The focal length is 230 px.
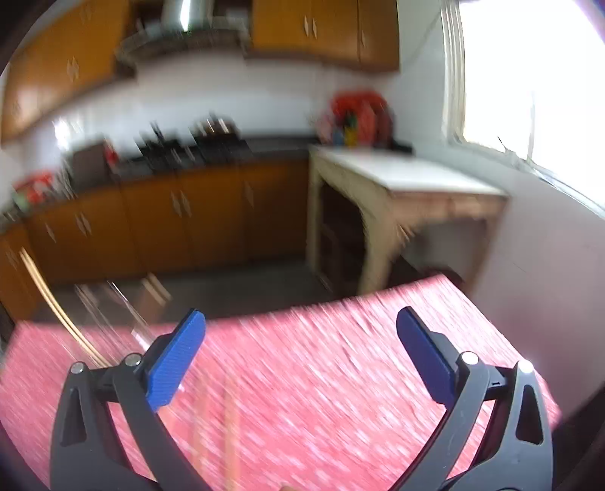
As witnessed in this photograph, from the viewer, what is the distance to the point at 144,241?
121.2cm

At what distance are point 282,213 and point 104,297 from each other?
1376 mm

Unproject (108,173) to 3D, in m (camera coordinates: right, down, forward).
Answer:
(-1.281, -0.483, 1.085)

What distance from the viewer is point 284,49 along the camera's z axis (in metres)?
1.071

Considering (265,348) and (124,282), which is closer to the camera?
(265,348)

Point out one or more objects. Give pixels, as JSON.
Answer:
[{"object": "basket", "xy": [110, 302]}]

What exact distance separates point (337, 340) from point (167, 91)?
188.5 cm

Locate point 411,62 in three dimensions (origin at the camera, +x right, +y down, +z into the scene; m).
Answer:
(0.793, -1.329, 1.143)

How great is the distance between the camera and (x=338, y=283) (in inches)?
47.35

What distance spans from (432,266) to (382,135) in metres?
1.015

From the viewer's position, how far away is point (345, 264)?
3.758 feet

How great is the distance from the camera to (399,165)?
3.008 feet

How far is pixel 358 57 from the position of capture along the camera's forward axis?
3.875 ft

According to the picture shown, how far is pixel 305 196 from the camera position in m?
1.408

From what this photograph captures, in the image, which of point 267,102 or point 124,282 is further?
point 267,102

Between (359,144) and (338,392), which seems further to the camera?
(359,144)

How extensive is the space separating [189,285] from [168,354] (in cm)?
145.8

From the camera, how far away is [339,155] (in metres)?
1.006
